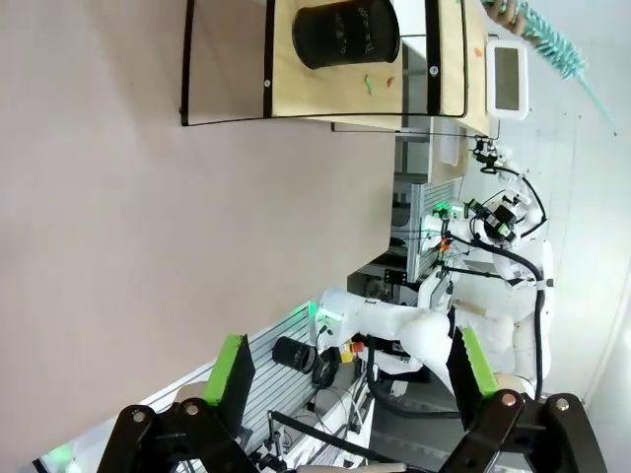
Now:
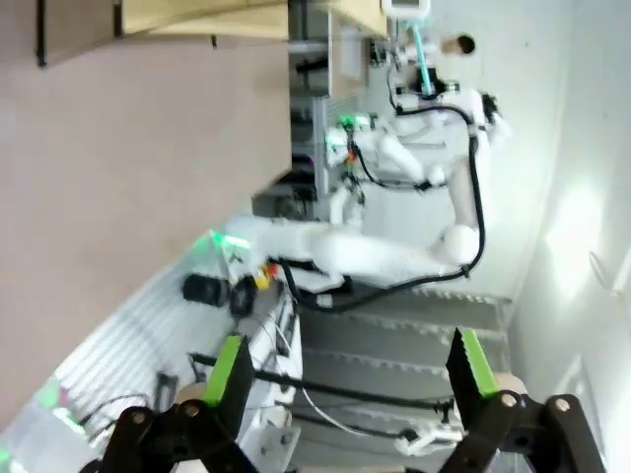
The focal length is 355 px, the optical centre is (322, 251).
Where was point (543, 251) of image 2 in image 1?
[621, 351]
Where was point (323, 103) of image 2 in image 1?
[421, 189]
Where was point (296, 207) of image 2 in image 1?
[383, 289]
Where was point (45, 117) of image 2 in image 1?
[184, 172]
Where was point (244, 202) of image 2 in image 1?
[343, 278]
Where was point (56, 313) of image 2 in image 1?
[163, 347]
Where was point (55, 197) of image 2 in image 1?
[183, 245]
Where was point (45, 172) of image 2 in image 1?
[178, 221]
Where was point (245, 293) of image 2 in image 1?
[329, 364]
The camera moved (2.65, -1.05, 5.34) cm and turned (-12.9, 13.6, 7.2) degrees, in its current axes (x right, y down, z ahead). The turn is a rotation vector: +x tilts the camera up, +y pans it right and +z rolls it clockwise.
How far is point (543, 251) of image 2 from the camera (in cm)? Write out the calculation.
In image 1: (621, 351)
Lens distortion: too large to triangulate
Depth by eye ≈ 296.7 cm
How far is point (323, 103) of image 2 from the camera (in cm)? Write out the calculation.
In image 1: (421, 189)
Lens distortion: too large to triangulate
Depth by eye ≈ 182.8 cm
